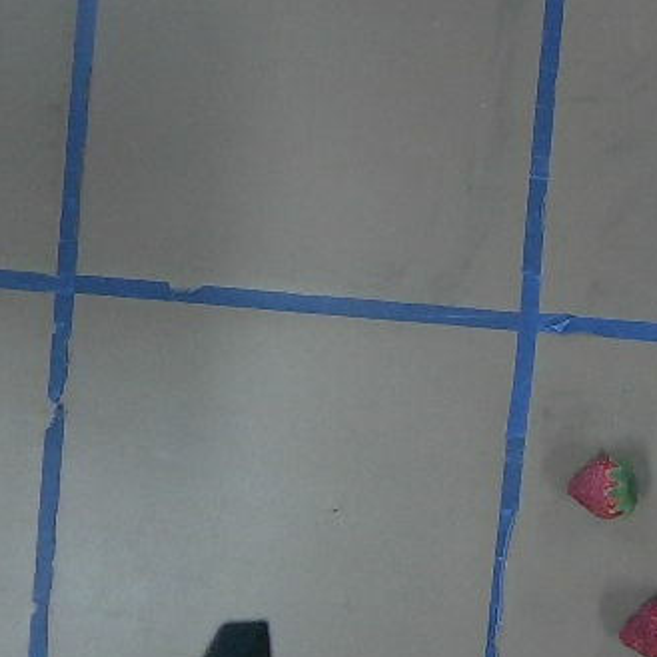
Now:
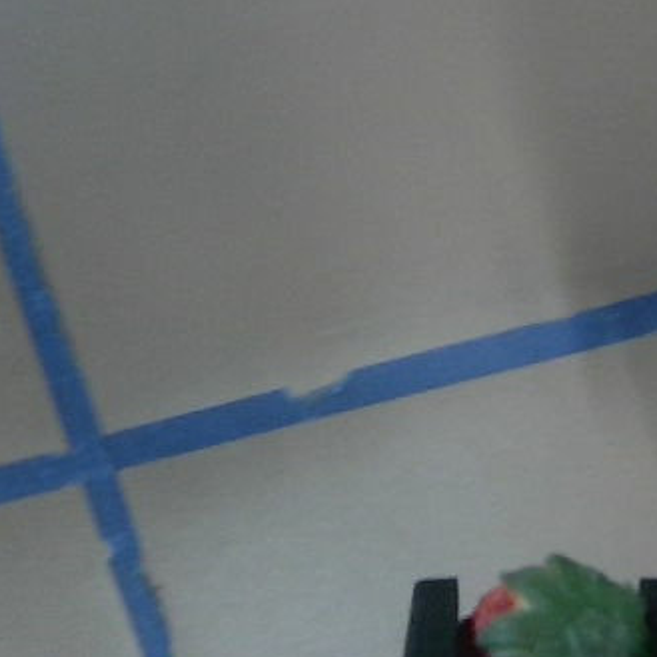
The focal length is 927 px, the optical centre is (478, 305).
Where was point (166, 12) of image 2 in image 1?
[179, 100]
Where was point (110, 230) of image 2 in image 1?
[116, 183]
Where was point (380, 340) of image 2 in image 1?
[220, 276]
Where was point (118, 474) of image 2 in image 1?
[75, 295]
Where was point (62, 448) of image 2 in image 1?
[53, 273]
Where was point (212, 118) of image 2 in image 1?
[182, 152]
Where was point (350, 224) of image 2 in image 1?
[226, 220]
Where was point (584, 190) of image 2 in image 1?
[333, 242]
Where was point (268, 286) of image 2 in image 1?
[178, 234]
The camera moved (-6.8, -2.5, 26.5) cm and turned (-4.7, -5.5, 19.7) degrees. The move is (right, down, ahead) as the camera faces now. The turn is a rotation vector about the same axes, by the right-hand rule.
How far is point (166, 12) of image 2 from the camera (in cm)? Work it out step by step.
Same point in image 1: (179, 100)
Lens distortion: small
With the camera's turn undone = (179, 100) rotated by (4.7, 5.5, -19.7) degrees = (206, 125)
Parallax in y = 125 - 12 = 113 px
Pixels from centre = 125 - 305 = -180 px
Depth = (focal length * move down - pixels from centre * move ahead) / parallax = (927 * (-2.5) - (-180) * 26.5) / 113 = (-2317.5 - (-4770)) / 113 = 2452.5 / 113 = 21.7 cm
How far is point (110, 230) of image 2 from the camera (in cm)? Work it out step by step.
Same point in image 1: (116, 183)
Lens distortion: small
With the camera's turn undone = (116, 183) rotated by (4.7, 5.5, -19.7) degrees = (179, 223)
Parallax in x = 179 - 110 = 69 px
Pixels from centre = 179 - 478 = -299 px
Depth = (focal length * move right - pixels from centre * move ahead) / parallax = (927 * (-6.8) - (-299) * 26.5) / 69 = (-6303.6 - (-7923.5)) / 69 = 1619.9 / 69 = 23.5 cm
